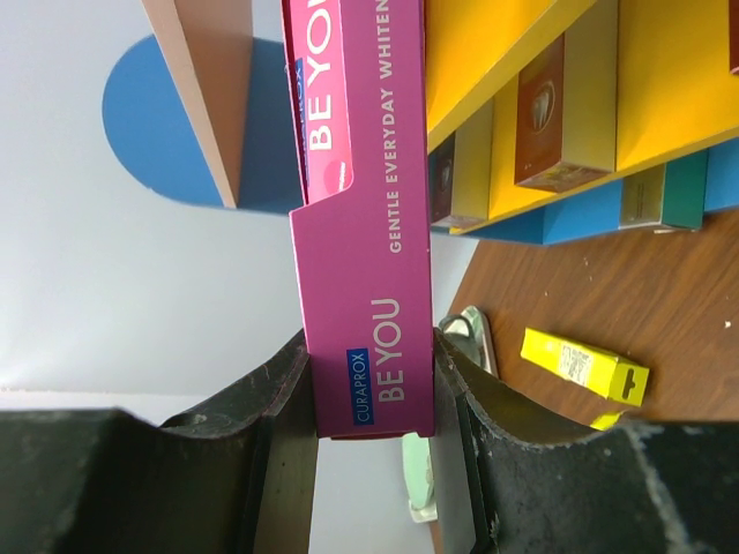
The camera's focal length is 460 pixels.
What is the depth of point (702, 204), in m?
0.368
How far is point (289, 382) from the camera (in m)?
0.098
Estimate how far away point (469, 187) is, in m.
0.455
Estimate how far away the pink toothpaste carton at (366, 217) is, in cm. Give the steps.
Physical span ≈ 3.2 cm
Opposite edges: (289, 220), (427, 215)
Span in pixels = sqrt((427 - 289)^2 + (220 - 215)^2) = 138 px
Depth = focal length * physical span / span in pixels = 460 * 3.2 / 138 = 10.7 cm
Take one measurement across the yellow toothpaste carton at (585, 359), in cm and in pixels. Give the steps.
Physical span ≈ 4.1 cm
Opposite edges: (578, 383), (590, 346)
Span in pixels = sqrt((590 - 578)^2 + (383 - 346)^2) = 39 px
